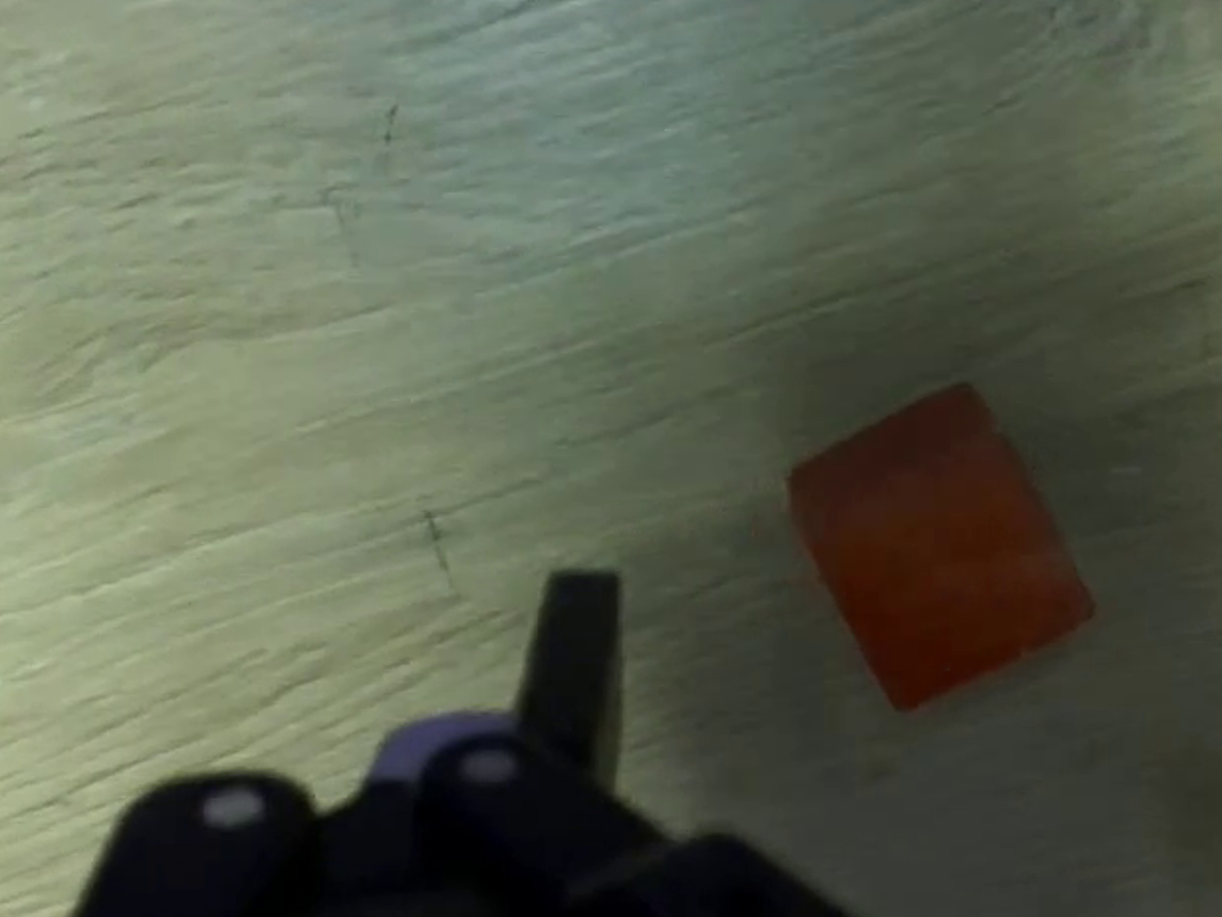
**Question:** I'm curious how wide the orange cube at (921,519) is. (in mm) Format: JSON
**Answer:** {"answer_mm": 37}

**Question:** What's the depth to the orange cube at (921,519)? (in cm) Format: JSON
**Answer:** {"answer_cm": 23.7}

